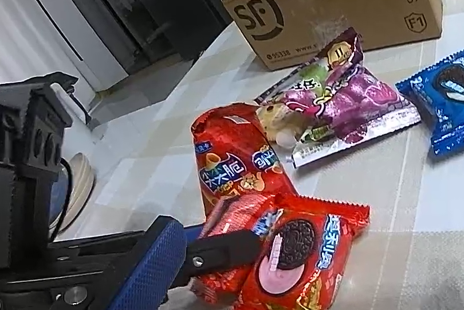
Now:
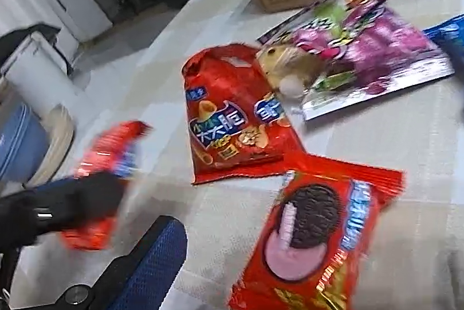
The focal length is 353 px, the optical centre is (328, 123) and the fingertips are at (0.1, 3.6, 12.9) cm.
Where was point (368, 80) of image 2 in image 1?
[346, 131]
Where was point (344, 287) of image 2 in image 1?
[319, 299]
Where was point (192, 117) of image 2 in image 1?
[201, 166]
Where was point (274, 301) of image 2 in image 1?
out of view
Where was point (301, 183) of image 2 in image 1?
[287, 218]
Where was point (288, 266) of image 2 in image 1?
[276, 284]
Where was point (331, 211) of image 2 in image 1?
[309, 239]
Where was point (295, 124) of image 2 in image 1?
[288, 171]
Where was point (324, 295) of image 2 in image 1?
[303, 306]
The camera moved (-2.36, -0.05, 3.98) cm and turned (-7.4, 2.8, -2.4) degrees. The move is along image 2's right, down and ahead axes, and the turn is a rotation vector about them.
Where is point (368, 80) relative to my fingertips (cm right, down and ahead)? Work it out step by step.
In image 1: (346, 131)
Lens distortion: small
With the camera's turn undone = (346, 131) rotated by (7.4, -2.8, 2.4) degrees = (329, 86)
Parallax in x = 329 − 368 = -39 px
Pixels from centre = 329 − 328 = 1 px
Depth = (focal length × move right − pixels from centre × move ahead) ÷ parallax = (353 × (-2.36) − 1 × 3.98) ÷ (-39) = (-833.08 − 3.98) ÷ (-39) = -837.06 ÷ (-39) = 21.5 cm
Right of the camera = (x − centre x) × depth ÷ focal length = (368 − 328) × 21.5 ÷ 353 = 2.4 cm
Down from the camera = (y − centre y) × depth ÷ focal length = (80 − 123) × 21.5 ÷ 353 = -2.6 cm
Offset = (right, down, depth) − fingertips = (2.4, -2.6, 21.5) − (0.1, 3.6, 12.9) = (2.3, -6.2, 8.6) cm
Between the fingers? no
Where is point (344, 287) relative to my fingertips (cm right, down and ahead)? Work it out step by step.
In image 1: (319, 299)
Lens distortion: large, but it mostly cancels out here
With the camera's turn undone = (319, 299) rotated by (7.4, -2.8, 2.4) degrees = (297, 245)
Parallax in x = 297 − 344 = -47 px
Pixels from centre = 297 − 328 = -31 px
Depth = (focal length × move right − pixels from centre × move ahead) ÷ parallax = (353 × (-2.36) − (-31) × 3.98) ÷ (-47) = (-833.08 − (-123.38)) ÷ (-47) = -709.7 ÷ (-47) = 15.1 cm
Right of the camera ≈ 0.7 cm
Down from the camera ≈ 7.6 cm
Offset = (right, down, depth) − fingertips = (0.7, 7.6, 15.1) − (0.1, 3.6, 12.9) = (0.6, 4.0, 2.2) cm
Between the fingers? no
